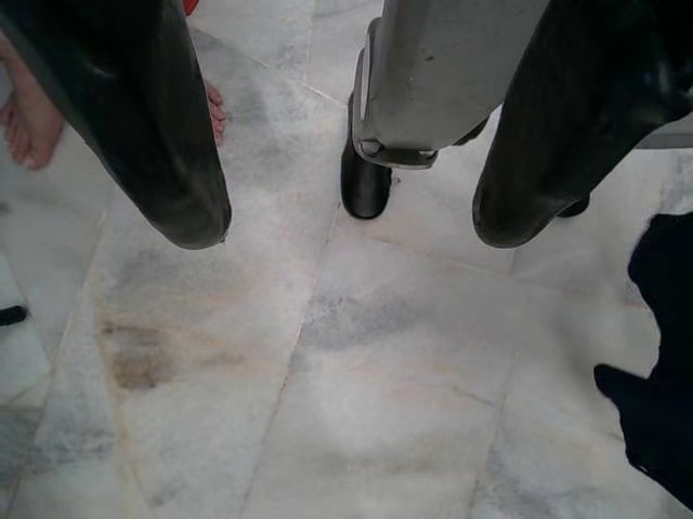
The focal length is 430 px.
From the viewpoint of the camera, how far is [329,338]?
62.3 centimetres

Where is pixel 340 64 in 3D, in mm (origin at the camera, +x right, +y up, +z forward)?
(-9, 278, 603)

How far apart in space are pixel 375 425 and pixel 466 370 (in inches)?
6.17

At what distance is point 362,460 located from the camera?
2.120ft

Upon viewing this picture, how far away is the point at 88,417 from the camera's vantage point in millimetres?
618

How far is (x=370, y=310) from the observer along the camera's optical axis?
62.3 cm

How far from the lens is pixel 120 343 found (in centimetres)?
61.3

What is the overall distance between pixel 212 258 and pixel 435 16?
0.529 metres

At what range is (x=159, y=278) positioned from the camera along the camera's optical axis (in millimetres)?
612

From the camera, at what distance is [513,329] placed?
636 millimetres

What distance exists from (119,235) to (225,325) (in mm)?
195

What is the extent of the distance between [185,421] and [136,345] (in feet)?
0.419

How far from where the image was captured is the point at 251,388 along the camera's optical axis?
0.622m

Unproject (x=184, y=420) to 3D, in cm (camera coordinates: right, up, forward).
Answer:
(-23.1, -22.0, 62.1)

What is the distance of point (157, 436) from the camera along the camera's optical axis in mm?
622

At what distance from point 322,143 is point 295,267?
17.7cm

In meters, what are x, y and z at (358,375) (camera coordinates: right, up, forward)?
(0.017, -0.158, 0.629)

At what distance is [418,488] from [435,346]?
21.4cm
